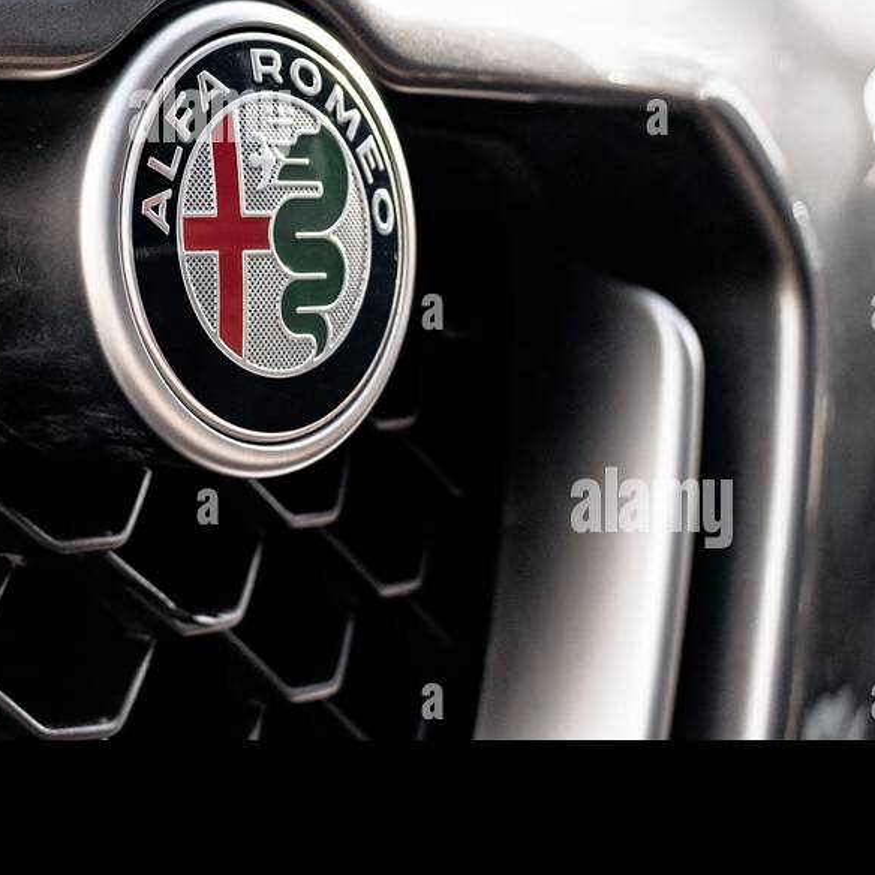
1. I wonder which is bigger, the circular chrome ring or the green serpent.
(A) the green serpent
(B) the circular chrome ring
B
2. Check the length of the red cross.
4 cm.
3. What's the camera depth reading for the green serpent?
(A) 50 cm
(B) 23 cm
A
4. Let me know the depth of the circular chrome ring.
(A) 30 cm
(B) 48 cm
B
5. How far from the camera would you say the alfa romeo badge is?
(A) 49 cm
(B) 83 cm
A
